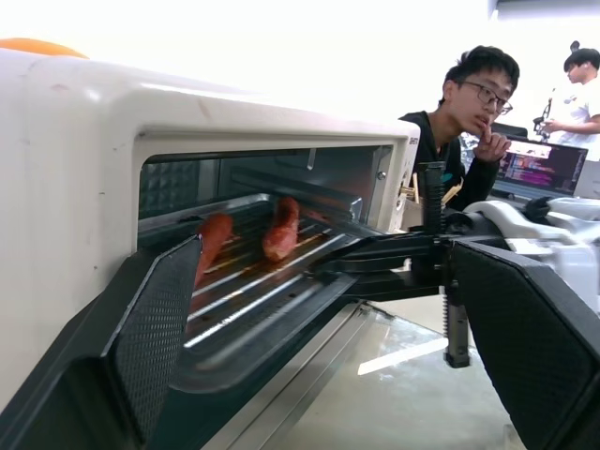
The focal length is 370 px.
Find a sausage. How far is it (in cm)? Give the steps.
Pixel: (279, 239)
Opposite edges: (272, 225), (297, 235)
Apparent size = sqrt((297 - 272)^2 + (235 - 225)^2) = 27 px
True size: about 2.0 cm
Distance = focal length * true size / apparent size = 370 * 2.0 / 27 = 27.4 cm
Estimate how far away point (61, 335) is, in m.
0.06
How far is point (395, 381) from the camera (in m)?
0.31
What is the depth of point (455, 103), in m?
0.96
